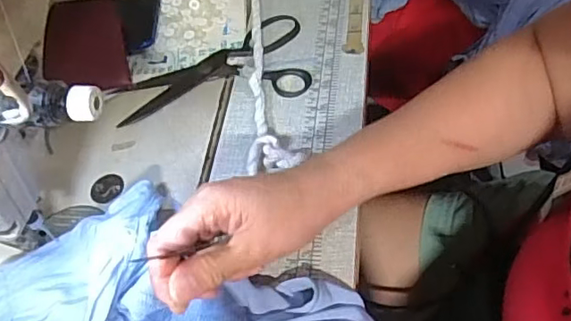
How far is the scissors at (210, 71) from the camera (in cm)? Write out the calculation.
Edge pixels: (117, 124), (309, 88)
Physical size across the line of sight ~ 16.9 cm
Size in pixels = sqrt((309 - 117)**2 + (124 - 88)**2) = 195 px
Focal length ~ 550 px
Depth = focal length * physical size / size in pixels = 550 * 16.9 / 195 = 47.7 cm
